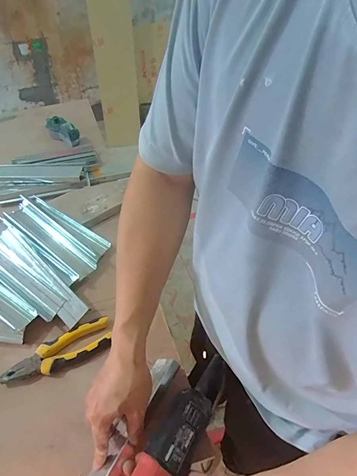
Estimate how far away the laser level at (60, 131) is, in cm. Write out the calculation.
Edges: (45, 123), (80, 138)
True size ≈ 12.0 cm
Size in the image = sqrt((80 - 45)^2 + (138 - 123)^2) = 38 px
Focal length ≈ 320 px
Depth = focal length * true size / size in the image = 320 * 12.0 / 38 = 101.1 cm
